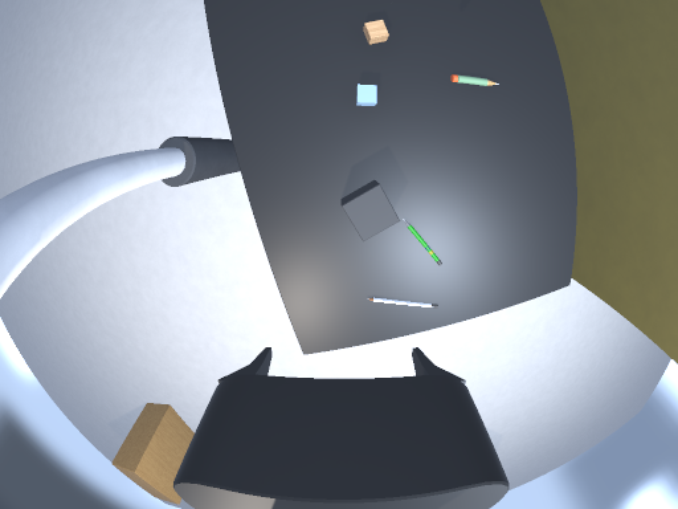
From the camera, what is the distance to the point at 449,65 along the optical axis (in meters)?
0.36

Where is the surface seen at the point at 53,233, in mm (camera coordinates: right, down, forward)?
(-216, -16, 129)

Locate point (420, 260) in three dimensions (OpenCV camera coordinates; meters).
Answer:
(0.147, 0.011, 0.485)

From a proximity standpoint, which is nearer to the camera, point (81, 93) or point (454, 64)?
point (454, 64)

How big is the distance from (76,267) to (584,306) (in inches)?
128.63

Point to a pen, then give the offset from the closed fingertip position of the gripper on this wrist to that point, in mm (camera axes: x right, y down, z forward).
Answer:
(424, 244), offset (147, -77, 306)

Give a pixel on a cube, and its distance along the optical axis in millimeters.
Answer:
(375, 32), 322 millimeters

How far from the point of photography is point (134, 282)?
121.5cm

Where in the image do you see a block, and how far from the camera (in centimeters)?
(370,210), 39.0 centimeters

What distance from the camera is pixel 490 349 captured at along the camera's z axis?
135.0cm

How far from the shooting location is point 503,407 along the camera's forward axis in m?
1.57

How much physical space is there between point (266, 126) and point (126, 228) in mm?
1189

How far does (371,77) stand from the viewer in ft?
1.23

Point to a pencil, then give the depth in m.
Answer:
(404,302), 0.508 m

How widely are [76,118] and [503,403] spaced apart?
325.6cm

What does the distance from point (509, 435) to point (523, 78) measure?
2636 mm

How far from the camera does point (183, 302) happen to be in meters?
1.25

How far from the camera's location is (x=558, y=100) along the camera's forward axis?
1.193ft

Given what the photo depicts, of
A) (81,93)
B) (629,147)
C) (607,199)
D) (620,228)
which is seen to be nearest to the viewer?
(629,147)

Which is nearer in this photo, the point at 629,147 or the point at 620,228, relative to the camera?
the point at 629,147

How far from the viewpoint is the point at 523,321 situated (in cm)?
128.8

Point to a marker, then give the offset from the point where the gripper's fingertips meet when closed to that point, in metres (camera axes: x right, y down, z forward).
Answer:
(472, 80), offset (0.218, -0.347, 0.197)
